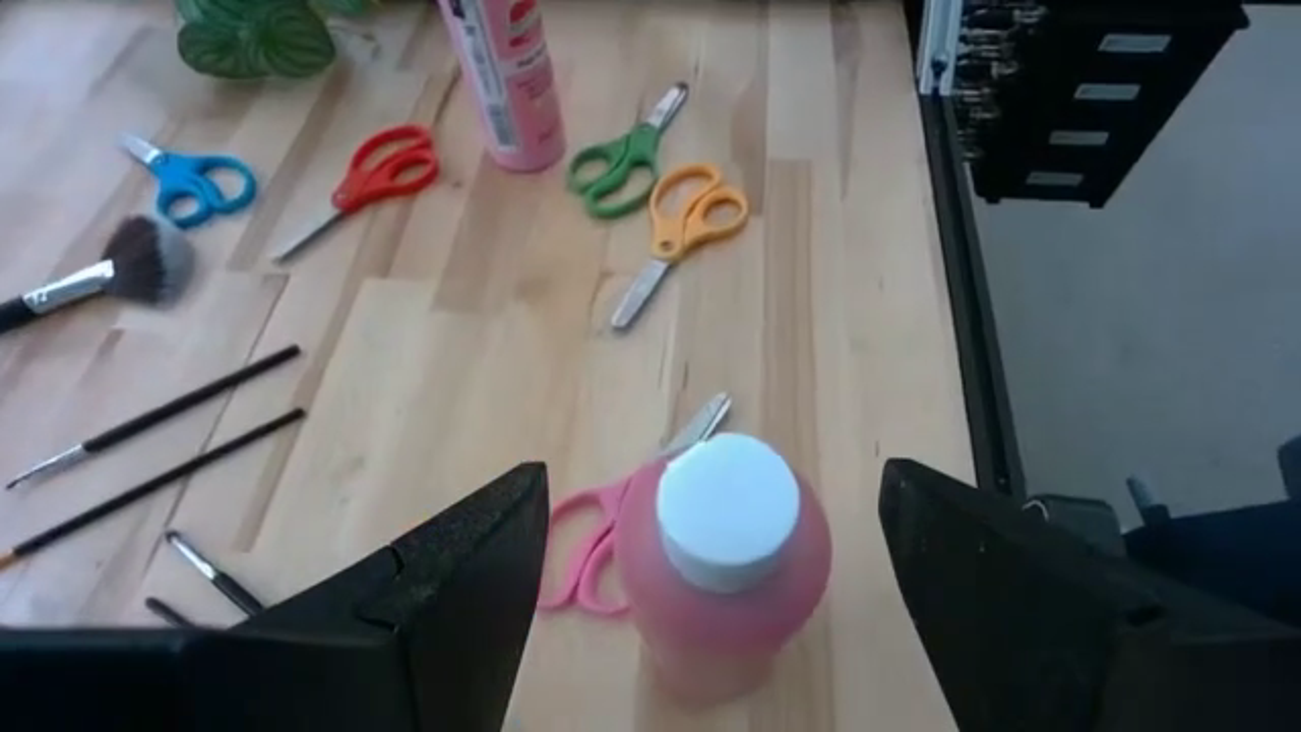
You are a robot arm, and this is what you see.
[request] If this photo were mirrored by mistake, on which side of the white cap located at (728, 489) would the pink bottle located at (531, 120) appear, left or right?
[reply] right
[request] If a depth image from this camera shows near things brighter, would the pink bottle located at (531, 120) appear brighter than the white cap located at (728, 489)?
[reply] no
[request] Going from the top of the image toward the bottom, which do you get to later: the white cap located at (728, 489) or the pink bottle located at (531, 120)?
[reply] the white cap
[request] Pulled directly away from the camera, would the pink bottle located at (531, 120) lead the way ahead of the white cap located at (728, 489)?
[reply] yes
